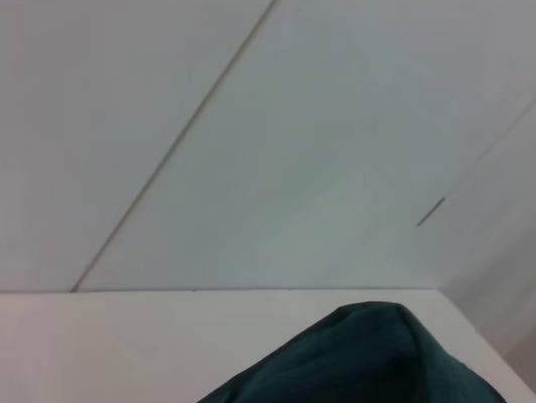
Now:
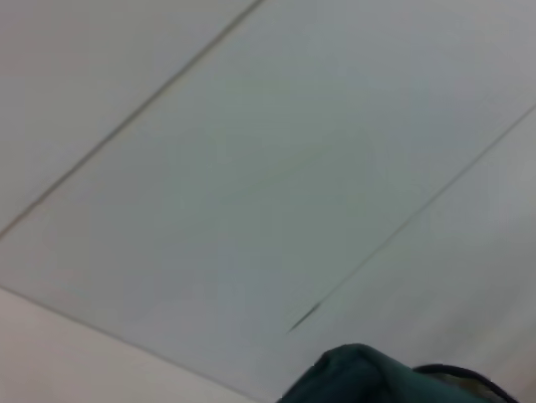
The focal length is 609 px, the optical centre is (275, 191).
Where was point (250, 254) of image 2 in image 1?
[357, 187]
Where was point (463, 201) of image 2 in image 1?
out of view
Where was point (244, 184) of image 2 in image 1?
[335, 132]
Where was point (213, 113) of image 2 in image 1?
[282, 82]
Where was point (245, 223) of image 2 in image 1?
[345, 164]
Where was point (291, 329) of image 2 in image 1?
[416, 228]
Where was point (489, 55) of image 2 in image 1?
out of view
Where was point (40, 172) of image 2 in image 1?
[115, 197]
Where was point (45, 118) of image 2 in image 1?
[102, 152]
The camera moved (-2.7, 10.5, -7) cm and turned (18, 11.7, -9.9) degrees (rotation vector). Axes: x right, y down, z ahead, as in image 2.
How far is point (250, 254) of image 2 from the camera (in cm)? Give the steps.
Match in image 1: (357, 187)
Lens distortion: small
Without the rotation = (357, 187) rotated by (-18, -11.7, 9.9) degrees = (215, 388)
Shift in y = 388 − 254 = 134 px
Pixels from centre = 388 − 191 = 197 px
Depth = (focal length × move down − pixels from centre × move ahead) / shift = (609 × 10.5 − 197 × (-7)) / 134 = (6394.5 − (-1379)) / 134 = 7773.5 / 134 = 58.0 cm
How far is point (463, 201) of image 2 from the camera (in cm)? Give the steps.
Match in image 1: out of view, so can't triangulate
Estimated depth ≈ 74.8 cm
